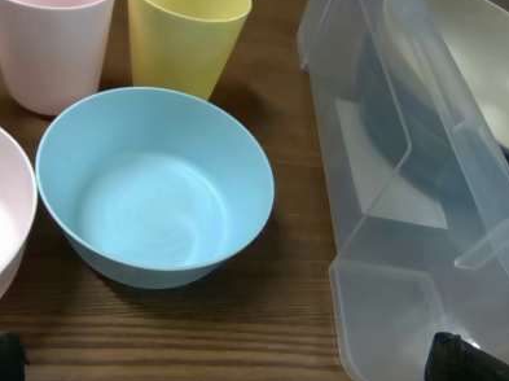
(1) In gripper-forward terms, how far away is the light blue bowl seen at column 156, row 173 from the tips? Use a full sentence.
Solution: The light blue bowl seen at column 156, row 173 lies ahead of the gripper tips, along the gripper axis, by 177 millimetres.
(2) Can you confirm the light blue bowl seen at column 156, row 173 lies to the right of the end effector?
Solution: No
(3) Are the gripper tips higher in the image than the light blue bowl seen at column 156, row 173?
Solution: No.
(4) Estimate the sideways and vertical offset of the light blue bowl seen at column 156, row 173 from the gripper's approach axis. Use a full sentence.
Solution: It's 45 millimetres to the left and 27 millimetres down in the gripper's frame.
